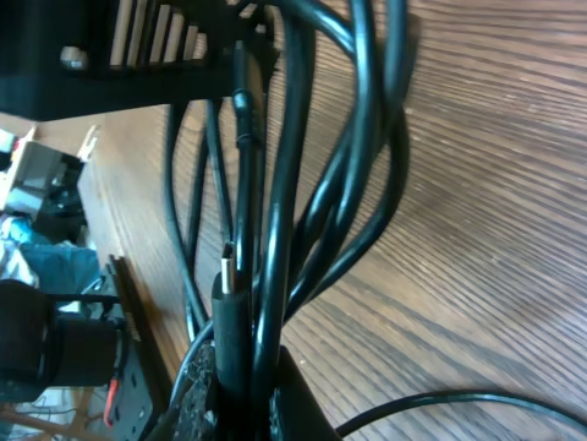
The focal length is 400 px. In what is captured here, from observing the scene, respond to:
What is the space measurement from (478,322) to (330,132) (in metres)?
0.154

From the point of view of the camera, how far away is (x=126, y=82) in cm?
11.4

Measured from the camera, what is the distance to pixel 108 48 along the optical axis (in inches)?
4.40

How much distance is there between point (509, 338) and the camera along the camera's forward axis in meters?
0.171

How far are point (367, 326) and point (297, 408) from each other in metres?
0.163

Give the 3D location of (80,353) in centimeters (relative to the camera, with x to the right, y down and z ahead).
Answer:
(-18.9, 11.8, 33.5)

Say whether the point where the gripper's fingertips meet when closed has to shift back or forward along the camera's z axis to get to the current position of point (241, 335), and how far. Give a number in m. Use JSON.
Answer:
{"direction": "back", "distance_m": 0.019}

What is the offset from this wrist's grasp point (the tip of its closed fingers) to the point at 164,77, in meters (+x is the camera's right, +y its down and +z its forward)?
(-0.032, -0.079, 0.026)

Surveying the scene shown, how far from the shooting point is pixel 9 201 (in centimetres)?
283.1

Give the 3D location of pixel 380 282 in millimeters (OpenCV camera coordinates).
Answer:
(47, 33, 220)

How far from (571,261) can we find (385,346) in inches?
3.55

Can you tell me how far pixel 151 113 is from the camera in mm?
563

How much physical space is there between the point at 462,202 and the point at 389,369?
0.295 feet

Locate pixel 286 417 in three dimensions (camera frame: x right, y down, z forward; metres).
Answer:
(-0.001, 0.030, 0.061)

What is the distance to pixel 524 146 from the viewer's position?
186mm

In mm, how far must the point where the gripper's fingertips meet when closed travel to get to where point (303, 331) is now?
161

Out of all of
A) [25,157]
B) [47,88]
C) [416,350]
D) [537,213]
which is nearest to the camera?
[47,88]

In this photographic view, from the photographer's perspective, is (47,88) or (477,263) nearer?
(47,88)

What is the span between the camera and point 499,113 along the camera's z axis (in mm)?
197

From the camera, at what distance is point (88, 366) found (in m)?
0.341

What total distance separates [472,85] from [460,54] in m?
0.022

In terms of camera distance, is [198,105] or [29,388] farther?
[198,105]

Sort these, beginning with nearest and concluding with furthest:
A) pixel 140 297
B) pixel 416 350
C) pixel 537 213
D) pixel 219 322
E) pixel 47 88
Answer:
1. pixel 219 322
2. pixel 47 88
3. pixel 537 213
4. pixel 416 350
5. pixel 140 297

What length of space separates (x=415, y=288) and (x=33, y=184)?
3.400m

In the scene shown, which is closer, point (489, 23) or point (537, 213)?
point (537, 213)

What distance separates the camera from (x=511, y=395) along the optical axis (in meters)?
0.165

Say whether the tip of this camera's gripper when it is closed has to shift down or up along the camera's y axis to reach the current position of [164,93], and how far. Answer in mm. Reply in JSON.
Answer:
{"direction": "up", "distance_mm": 75}
